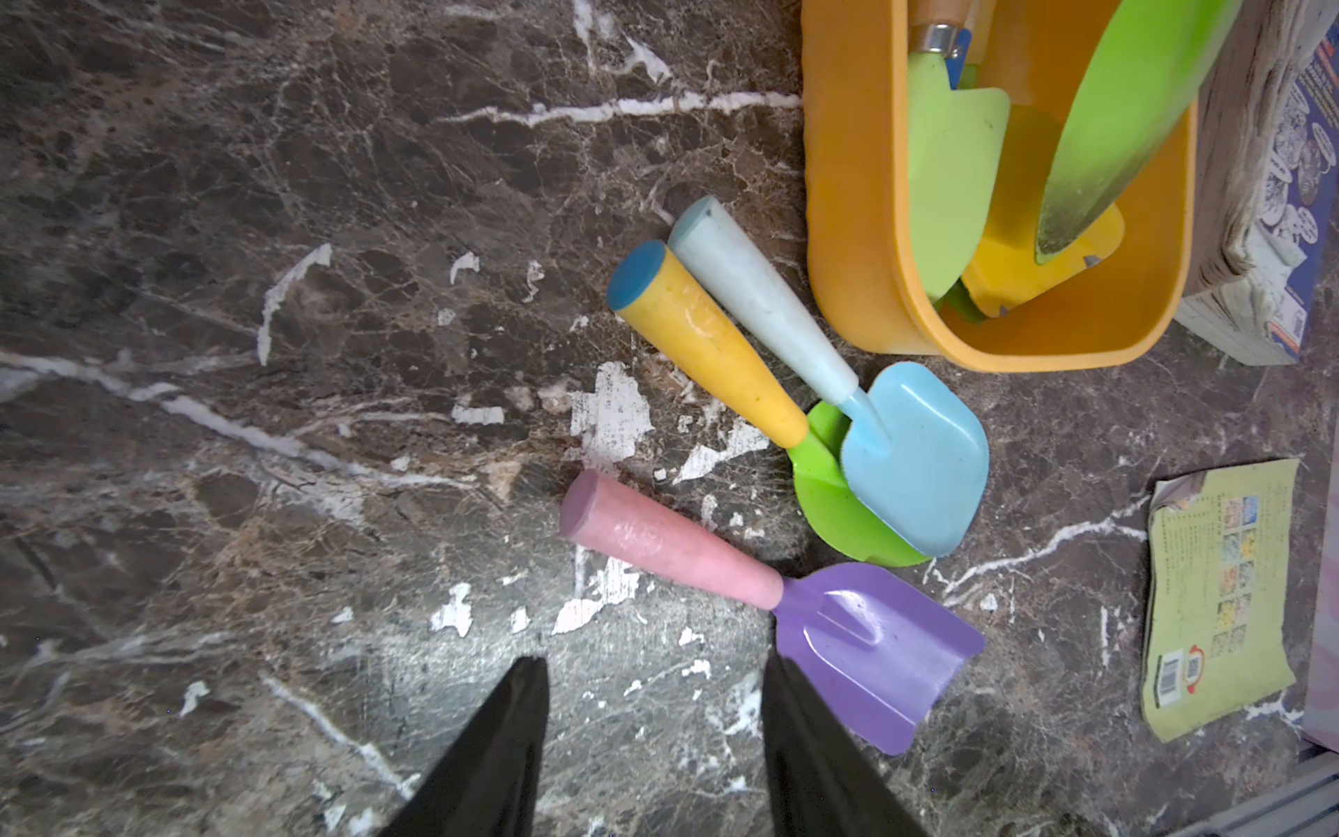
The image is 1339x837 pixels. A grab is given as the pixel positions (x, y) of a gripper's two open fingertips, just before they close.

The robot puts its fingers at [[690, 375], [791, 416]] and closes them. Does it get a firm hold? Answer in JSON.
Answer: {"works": false, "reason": "too_narrow"}

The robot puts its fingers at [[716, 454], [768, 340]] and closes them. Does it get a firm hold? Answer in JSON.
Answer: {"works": true}

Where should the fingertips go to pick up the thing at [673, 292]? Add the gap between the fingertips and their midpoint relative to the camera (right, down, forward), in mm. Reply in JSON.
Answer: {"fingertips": [[679, 416], [736, 317]], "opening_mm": 45, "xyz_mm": [21, -19, 186]}

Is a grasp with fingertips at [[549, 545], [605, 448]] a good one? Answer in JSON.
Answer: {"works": true}

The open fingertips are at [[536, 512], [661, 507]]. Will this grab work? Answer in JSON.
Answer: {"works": false, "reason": "finger_hits_object"}

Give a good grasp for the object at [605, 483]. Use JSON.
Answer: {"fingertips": [[653, 596], [697, 489]]}

